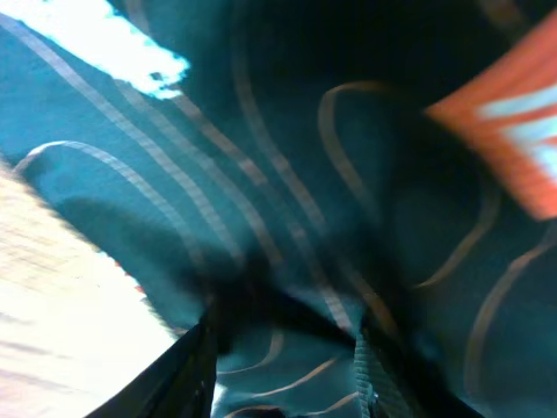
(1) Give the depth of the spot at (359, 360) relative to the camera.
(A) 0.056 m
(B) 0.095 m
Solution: B
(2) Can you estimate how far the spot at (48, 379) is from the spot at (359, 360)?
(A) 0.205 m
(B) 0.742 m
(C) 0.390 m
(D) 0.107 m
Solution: A
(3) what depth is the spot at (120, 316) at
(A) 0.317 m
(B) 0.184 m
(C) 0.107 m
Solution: B
